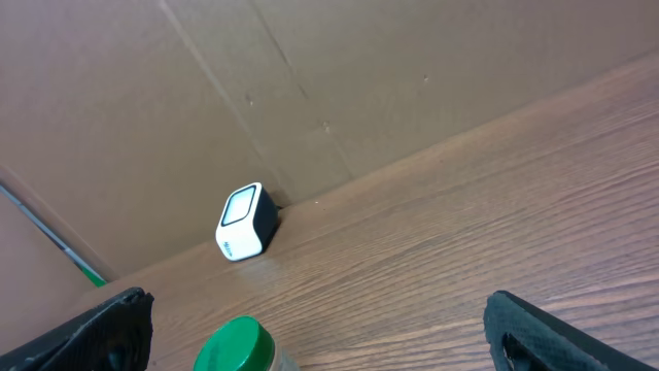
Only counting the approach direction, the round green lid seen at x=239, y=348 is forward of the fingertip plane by 4.7 in.
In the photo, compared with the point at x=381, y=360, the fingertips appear higher.
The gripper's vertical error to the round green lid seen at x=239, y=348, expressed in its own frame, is 6.4 in down.
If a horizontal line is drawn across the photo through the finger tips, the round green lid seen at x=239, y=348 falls below it.
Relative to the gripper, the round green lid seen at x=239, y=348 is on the left.
